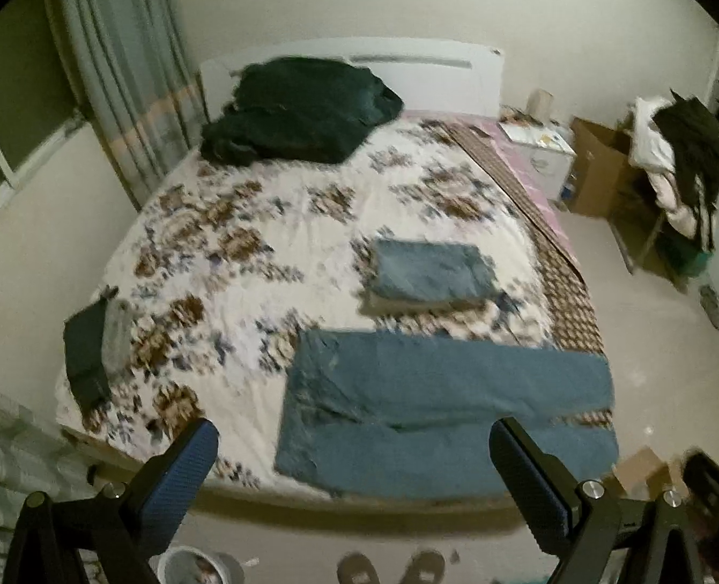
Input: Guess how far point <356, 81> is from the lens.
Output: 140.2 cm
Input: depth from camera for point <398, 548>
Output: 95.0 cm
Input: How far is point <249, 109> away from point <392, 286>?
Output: 108.0 cm
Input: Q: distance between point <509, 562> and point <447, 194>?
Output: 150.9 cm
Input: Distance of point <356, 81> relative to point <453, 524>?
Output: 205.3 cm
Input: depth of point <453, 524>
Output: 100.5 cm
